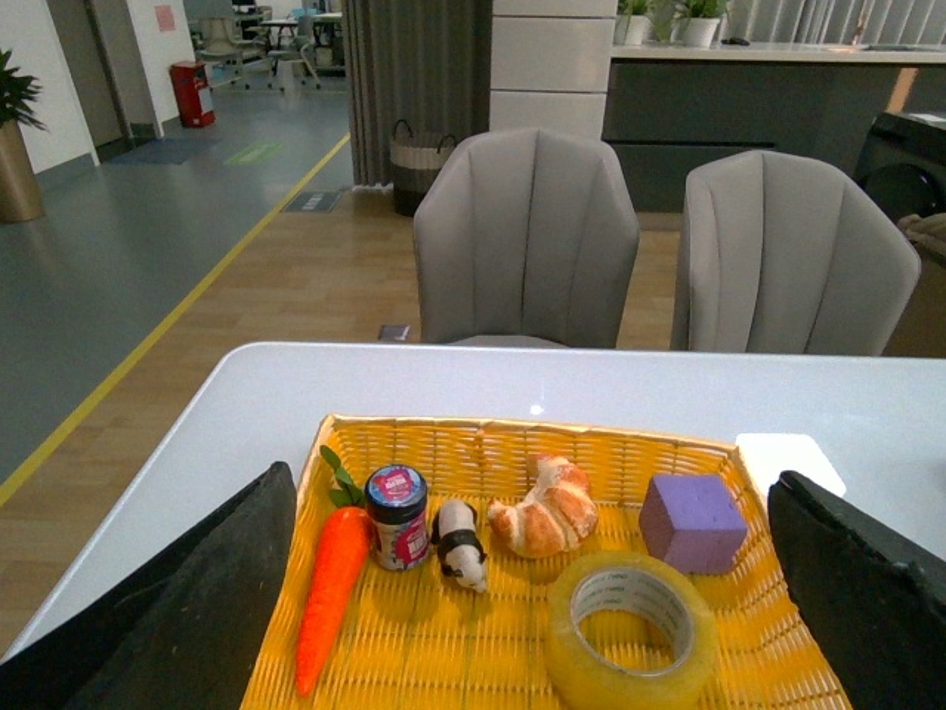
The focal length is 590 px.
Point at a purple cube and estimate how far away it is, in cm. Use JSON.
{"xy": [695, 528], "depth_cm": 44.8}
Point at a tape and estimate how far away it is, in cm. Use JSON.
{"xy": [618, 580], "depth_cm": 43.2}
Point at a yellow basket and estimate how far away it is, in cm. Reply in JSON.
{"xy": [422, 642], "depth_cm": 42.9}
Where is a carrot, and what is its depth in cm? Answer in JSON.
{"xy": [343, 546], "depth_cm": 45.1}
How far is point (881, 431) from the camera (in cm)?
65.2
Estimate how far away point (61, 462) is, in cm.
168.7
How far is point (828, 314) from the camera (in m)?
1.081
